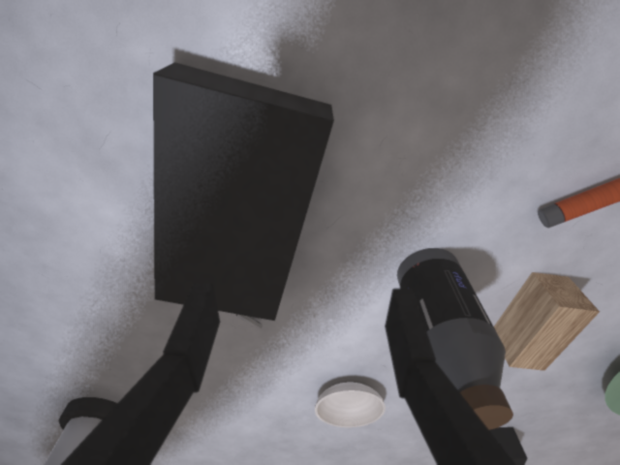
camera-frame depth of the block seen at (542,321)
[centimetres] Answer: 29.9 cm.
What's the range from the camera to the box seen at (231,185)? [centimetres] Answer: 22.9 cm.
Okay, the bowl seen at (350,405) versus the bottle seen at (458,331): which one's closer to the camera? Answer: The bottle.
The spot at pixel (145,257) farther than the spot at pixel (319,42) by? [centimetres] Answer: 10.0 cm.
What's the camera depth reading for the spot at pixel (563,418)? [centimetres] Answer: 47.1 cm.
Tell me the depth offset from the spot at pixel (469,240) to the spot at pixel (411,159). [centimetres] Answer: -4.3 cm.
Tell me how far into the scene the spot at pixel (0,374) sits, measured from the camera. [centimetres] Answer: 42.2 cm.
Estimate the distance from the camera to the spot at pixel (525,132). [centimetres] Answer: 24.4 cm.
